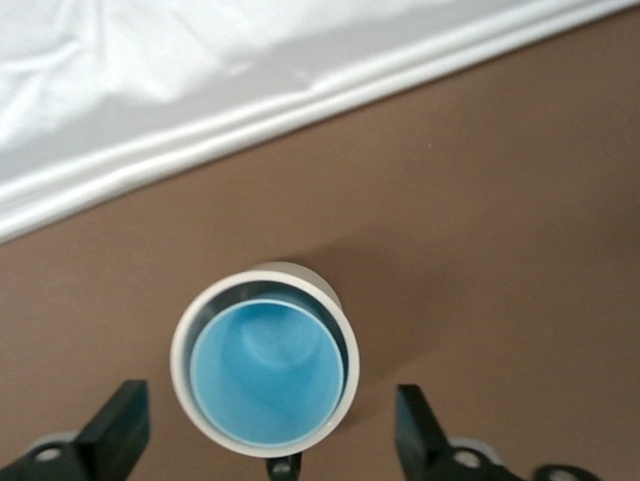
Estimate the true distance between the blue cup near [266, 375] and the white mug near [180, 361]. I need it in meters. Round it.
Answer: Estimated: 0.07 m.
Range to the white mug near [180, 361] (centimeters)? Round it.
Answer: 23 cm or so.
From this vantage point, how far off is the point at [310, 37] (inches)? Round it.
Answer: Looks like 12 in.
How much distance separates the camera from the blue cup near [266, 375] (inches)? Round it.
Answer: The depth is 11 in.
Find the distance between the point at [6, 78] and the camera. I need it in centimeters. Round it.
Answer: Close to 30 cm.
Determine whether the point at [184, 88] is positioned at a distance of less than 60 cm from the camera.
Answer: yes
